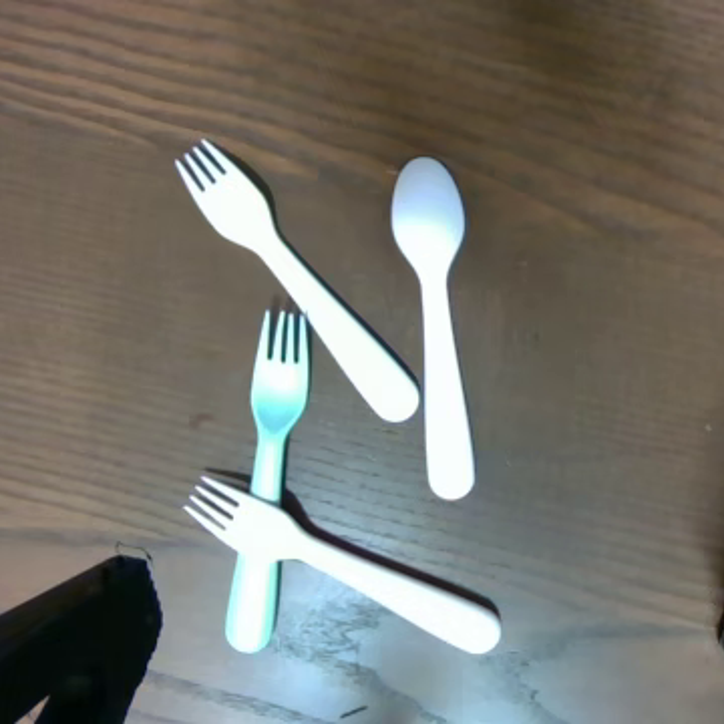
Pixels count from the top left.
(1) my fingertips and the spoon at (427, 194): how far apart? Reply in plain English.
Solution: The gap is 23.8 cm.
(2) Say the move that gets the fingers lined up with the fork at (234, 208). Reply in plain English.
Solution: Slide 10.0 cm to the left and 0.4 cm up.
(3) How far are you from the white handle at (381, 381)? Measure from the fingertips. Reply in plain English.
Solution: 21.5 cm in a straight line.
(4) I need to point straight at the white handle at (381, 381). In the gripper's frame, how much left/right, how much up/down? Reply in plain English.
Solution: The in-plane displacement from the gripper axis to the white handle at (381, 381) amounts to 3.3 cm to the left and 7.0 cm down.
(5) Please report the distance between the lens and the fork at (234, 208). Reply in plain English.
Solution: The camera is 30.0 cm from the fork at (234, 208).
